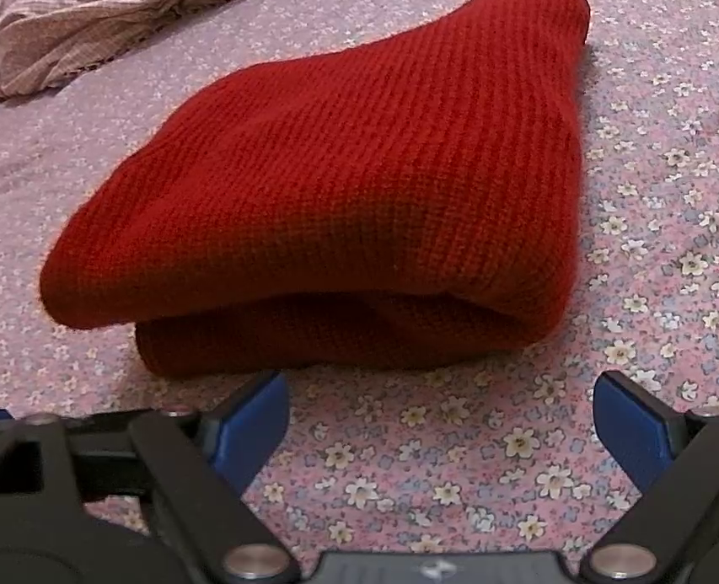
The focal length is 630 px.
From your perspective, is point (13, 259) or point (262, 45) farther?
point (262, 45)

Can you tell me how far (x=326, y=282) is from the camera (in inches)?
8.30

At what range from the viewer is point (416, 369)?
248mm

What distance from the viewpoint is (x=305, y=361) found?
26.4 cm

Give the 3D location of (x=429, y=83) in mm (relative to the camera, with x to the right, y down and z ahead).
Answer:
(26, -79, 230)

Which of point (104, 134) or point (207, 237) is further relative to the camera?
point (104, 134)

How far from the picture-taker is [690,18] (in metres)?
0.337

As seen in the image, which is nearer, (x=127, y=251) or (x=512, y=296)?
(x=512, y=296)

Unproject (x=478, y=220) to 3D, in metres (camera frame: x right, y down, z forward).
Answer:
(0.036, -0.022, 0.186)

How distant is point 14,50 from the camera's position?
74.2cm

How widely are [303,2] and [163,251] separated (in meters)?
0.473

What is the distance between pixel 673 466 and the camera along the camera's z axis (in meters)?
0.073

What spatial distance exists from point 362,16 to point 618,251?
372 millimetres

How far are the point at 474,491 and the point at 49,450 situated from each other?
15.8 centimetres

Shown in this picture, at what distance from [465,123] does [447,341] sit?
7.8 cm

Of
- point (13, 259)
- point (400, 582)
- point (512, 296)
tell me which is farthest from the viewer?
point (13, 259)

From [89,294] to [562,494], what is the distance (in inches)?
7.68

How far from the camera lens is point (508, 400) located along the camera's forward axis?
0.733ft

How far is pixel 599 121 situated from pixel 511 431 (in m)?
0.180

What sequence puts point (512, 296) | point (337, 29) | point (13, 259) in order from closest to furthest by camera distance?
point (512, 296)
point (13, 259)
point (337, 29)

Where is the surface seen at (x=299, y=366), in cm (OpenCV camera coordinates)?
(-2.6, 3.2, 26.9)

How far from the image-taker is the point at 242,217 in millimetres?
215

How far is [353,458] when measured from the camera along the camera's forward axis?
233mm
